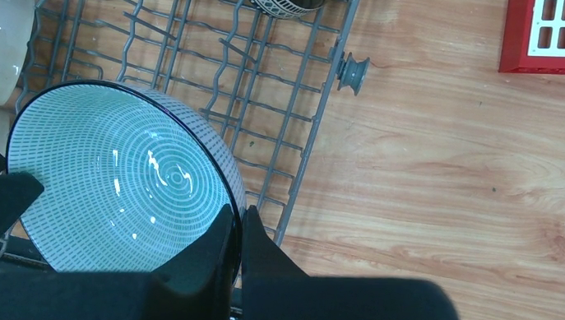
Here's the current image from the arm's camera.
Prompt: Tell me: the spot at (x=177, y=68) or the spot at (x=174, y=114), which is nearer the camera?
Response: The spot at (x=174, y=114).

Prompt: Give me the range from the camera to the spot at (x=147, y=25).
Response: 349 mm.

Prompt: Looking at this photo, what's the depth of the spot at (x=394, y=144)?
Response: 351 mm.

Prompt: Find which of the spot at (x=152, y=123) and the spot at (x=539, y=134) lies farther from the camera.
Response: The spot at (x=539, y=134).

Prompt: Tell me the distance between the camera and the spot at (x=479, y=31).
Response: 337 mm.

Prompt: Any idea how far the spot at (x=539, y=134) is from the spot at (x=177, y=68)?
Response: 351 mm.

